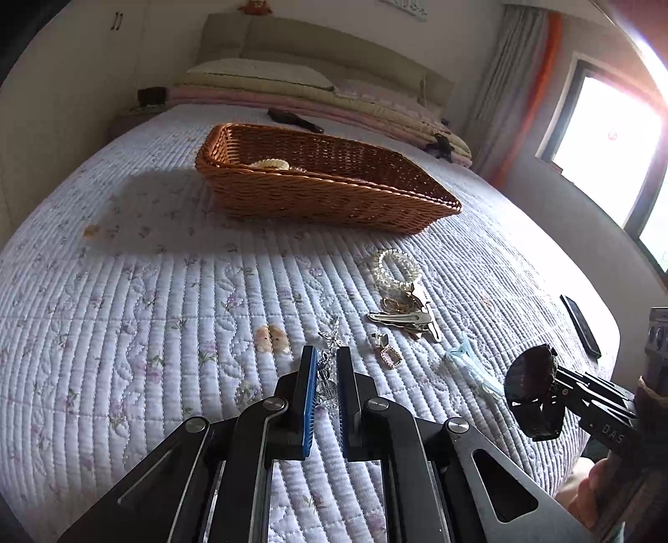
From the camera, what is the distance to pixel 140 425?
8.9cm

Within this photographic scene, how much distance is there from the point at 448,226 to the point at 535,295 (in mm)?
195

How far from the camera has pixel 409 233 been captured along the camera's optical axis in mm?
302

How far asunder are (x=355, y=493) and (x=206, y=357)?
110 mm

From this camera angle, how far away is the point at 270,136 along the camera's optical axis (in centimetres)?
30.4

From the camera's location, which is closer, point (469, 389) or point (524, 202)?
point (469, 389)

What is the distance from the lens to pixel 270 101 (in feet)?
2.957

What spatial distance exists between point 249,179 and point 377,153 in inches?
10.43

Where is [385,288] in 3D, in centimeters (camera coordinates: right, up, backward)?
(4.9, -0.2, -22.2)

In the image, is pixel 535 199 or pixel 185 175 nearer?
pixel 185 175

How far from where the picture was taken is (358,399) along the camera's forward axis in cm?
8.0

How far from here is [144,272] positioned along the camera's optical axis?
0.156 meters

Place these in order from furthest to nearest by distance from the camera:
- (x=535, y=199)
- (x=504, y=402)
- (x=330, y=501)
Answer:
(x=535, y=199)
(x=504, y=402)
(x=330, y=501)

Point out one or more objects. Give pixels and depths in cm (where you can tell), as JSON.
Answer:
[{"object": "quilted bedspread", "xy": [146, 313], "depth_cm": 13.5}, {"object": "clear crystal ornament", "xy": [327, 376]}]

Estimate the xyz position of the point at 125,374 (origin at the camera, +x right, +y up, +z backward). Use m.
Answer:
(-0.112, -0.049, -0.103)

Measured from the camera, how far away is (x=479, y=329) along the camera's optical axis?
0.215 metres

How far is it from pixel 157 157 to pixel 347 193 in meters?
0.321

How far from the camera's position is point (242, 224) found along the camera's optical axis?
0.228 meters
